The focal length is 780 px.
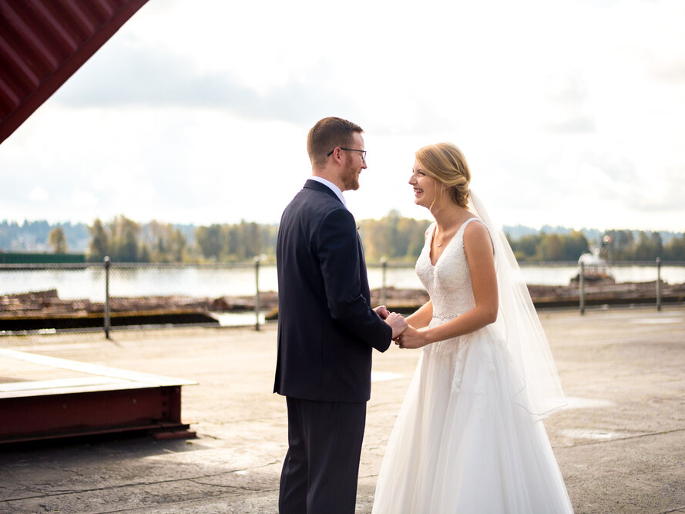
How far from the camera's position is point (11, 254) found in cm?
2285

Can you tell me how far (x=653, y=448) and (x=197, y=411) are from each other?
171 inches

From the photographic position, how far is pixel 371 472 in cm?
584

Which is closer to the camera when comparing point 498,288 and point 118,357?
point 498,288

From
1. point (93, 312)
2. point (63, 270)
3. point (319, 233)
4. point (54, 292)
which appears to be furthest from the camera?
point (54, 292)

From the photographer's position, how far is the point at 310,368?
3.62 meters

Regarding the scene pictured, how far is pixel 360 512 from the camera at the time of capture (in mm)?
4871

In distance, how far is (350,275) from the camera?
3461 mm

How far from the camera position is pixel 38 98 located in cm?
634

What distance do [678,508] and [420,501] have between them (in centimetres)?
185

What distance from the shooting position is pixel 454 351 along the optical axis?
14.1ft

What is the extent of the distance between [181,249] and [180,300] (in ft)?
64.1

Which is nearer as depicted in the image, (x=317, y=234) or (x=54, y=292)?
(x=317, y=234)

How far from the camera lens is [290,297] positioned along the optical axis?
12.1 ft

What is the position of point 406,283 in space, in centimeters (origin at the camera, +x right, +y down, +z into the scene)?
(149, 63, 1816)

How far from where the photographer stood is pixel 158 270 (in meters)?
16.1

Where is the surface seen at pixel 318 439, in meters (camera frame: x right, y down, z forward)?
(-0.11, 0.84, 3.60)

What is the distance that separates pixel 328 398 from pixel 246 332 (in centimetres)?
1271

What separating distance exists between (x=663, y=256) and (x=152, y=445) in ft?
103

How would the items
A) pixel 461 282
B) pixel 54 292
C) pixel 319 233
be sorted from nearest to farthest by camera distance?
pixel 319 233, pixel 461 282, pixel 54 292

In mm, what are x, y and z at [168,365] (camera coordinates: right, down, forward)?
(-2457, 1533, 11022)

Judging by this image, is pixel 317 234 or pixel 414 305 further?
pixel 414 305

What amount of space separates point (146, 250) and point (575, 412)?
116 ft
